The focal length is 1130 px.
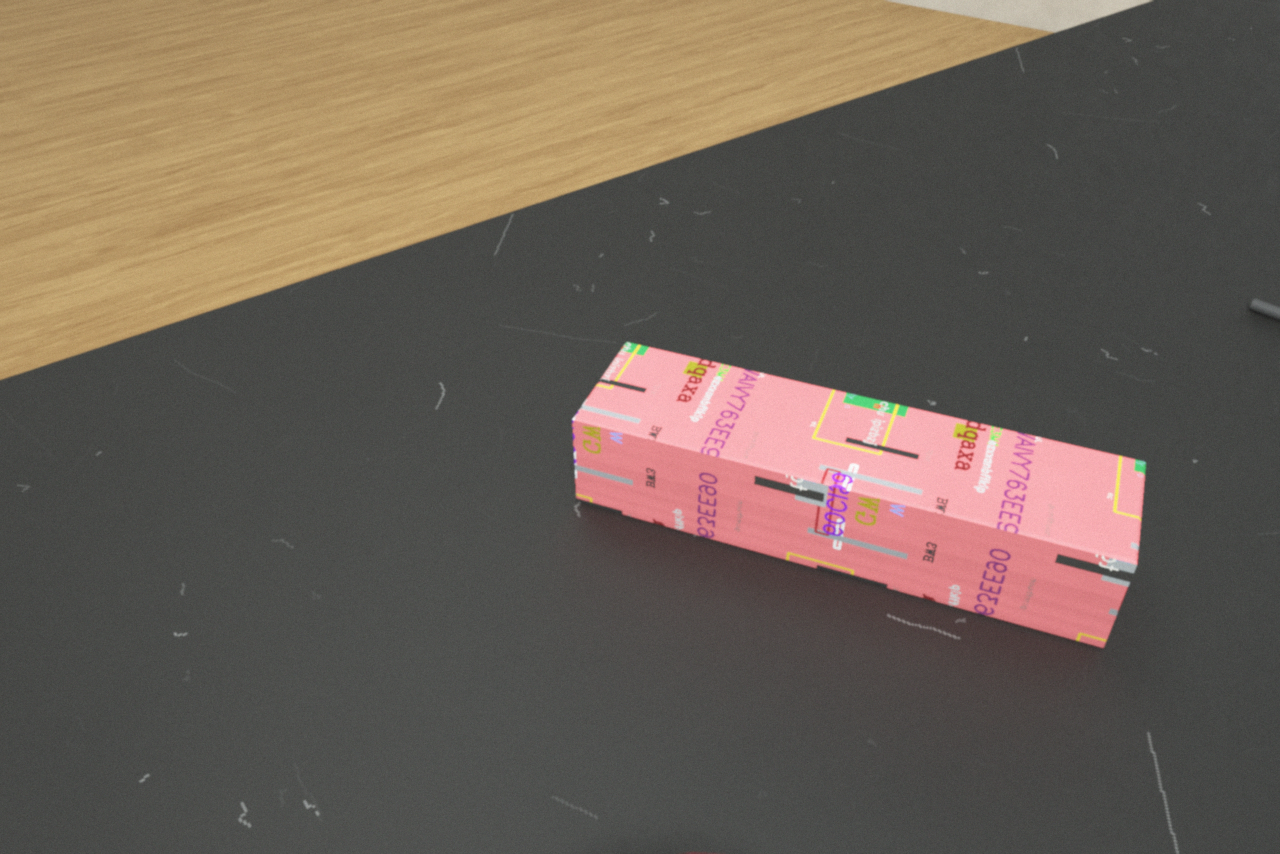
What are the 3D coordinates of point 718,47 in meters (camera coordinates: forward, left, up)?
(2.966, -0.205, 0.993)

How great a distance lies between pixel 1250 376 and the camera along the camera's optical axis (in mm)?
430

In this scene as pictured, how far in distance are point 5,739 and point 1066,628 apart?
0.299 metres

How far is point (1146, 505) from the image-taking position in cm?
37.6

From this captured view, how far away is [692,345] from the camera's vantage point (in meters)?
0.446

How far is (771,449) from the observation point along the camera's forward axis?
343 mm

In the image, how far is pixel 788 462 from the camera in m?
0.338

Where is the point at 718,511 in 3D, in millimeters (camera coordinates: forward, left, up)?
(355, -25, -26)

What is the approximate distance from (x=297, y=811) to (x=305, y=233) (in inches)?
82.35

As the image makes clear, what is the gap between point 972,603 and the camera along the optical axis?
1.111 ft

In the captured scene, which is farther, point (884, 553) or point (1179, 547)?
point (1179, 547)

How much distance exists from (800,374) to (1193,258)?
0.198 m

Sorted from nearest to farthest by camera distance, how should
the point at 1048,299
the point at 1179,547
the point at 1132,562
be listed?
the point at 1132,562 → the point at 1179,547 → the point at 1048,299

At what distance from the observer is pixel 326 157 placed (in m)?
2.494

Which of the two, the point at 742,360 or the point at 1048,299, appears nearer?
the point at 742,360

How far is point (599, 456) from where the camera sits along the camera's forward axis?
0.360 m

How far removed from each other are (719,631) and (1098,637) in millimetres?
109
